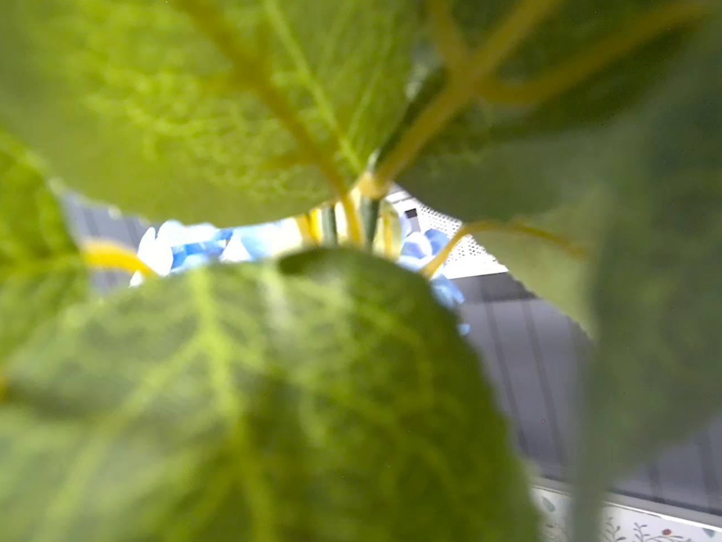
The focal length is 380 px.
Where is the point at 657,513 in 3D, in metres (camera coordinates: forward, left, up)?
(0.511, -0.384, -0.294)

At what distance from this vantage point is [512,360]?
2.025ft

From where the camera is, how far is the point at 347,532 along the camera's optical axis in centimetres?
5.2

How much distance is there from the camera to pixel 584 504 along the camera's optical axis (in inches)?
2.66

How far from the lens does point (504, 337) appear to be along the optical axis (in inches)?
24.20

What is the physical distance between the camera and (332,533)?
0.168 ft

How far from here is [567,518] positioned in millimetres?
68

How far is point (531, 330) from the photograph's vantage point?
1.913ft

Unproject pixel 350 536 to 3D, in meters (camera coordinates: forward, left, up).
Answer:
(0.052, 0.002, -0.034)

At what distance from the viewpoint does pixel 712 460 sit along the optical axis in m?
0.49

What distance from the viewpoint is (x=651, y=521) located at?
1.640ft
